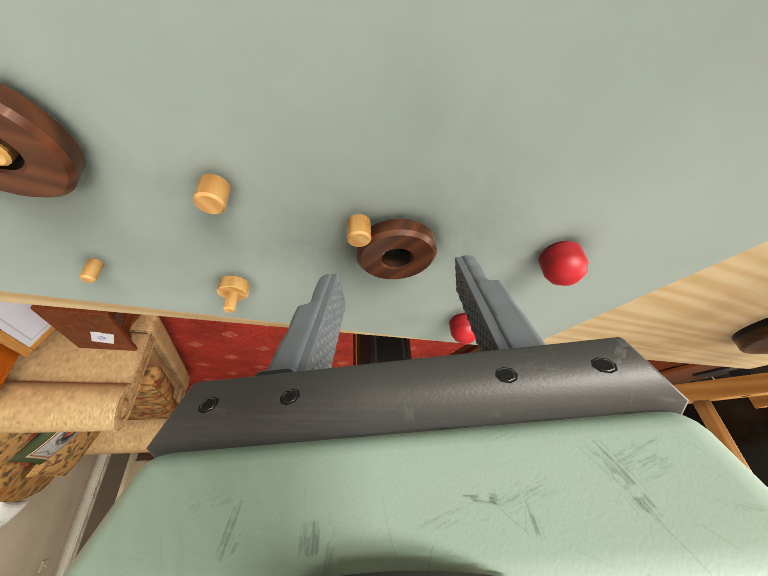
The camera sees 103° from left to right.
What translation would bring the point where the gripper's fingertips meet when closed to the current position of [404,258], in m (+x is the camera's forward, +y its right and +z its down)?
(0.011, 0.004, -0.013)

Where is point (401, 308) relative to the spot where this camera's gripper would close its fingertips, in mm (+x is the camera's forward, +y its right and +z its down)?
(78, 6, 20)

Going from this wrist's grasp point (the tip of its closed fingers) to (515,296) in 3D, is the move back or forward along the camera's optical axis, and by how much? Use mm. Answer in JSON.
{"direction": "forward", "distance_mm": 72}

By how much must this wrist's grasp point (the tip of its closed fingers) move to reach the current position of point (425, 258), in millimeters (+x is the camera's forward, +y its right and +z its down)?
(3, 15, -13)

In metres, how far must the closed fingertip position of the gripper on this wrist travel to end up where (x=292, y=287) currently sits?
0.080

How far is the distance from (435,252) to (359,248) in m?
0.041

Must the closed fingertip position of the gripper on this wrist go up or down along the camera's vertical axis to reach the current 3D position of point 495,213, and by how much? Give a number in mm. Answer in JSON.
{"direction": "up", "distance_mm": 35}

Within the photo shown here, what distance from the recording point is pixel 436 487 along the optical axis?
4.9cm

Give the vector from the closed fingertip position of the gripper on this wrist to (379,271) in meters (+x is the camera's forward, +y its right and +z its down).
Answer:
(0.011, -0.010, -0.006)

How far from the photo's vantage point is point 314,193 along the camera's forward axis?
137 millimetres

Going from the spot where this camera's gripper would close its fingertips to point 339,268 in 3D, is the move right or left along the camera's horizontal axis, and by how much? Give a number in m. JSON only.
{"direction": "left", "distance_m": 0.035}

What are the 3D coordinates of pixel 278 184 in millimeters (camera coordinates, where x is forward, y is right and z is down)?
(131, -46, -45)

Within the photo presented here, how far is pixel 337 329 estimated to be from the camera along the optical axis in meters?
0.142

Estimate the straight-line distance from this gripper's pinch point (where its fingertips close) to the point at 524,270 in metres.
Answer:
0.096

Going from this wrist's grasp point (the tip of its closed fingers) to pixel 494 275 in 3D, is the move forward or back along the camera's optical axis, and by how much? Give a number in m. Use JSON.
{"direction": "forward", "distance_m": 0.044}

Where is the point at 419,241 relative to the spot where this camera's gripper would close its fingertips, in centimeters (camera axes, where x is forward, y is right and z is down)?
(-1.0, 1.0, -2.0)

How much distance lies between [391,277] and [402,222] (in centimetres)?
4.0

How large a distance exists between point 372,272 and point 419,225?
4.0cm

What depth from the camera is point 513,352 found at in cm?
7.3

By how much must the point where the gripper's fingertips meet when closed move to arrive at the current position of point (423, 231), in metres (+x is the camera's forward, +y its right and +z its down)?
(-0.011, 0.012, -0.025)
